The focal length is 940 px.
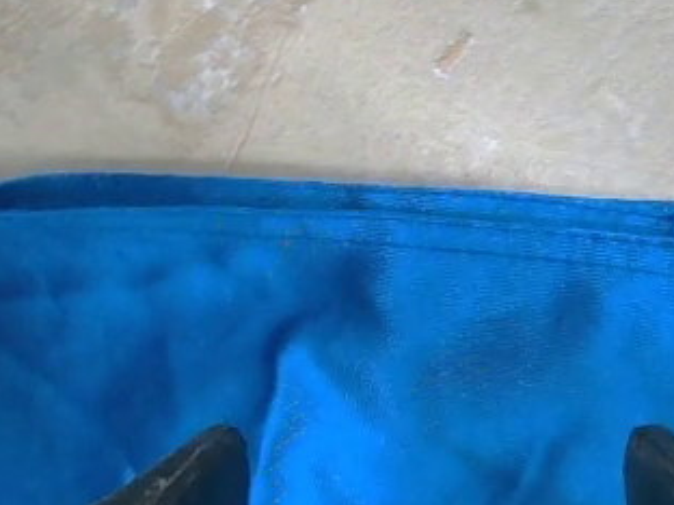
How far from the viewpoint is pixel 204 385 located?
0.199 meters

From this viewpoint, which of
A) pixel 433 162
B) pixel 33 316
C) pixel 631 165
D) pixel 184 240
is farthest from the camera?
pixel 33 316

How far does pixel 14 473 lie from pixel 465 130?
0.135 metres

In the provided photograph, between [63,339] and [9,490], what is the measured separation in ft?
0.134

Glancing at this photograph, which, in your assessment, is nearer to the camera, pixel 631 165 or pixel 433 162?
pixel 631 165

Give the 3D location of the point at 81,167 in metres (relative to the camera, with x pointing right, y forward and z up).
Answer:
(-0.058, 0.226, 0.019)

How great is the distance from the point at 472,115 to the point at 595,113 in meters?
0.023

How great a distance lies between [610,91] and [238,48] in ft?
0.266

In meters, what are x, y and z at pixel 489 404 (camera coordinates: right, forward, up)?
(0.028, 0.166, -0.027)

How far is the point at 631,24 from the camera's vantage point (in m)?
0.159

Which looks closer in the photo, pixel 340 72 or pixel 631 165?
pixel 631 165

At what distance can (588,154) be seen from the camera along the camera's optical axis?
0.162 m

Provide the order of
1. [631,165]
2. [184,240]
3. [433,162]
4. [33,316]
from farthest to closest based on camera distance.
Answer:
[33,316] > [184,240] > [433,162] > [631,165]

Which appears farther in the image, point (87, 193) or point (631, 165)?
point (87, 193)

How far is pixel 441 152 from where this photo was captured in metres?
0.177

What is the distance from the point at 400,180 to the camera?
181mm

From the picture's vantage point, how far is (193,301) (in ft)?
0.658

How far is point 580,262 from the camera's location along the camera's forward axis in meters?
0.159

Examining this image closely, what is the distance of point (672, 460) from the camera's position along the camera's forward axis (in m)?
0.118

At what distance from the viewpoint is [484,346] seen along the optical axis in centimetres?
16.7

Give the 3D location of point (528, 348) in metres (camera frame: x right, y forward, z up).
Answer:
(0.034, 0.163, -0.017)

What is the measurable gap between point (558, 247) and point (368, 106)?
4.9cm

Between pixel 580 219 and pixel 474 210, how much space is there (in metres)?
0.020
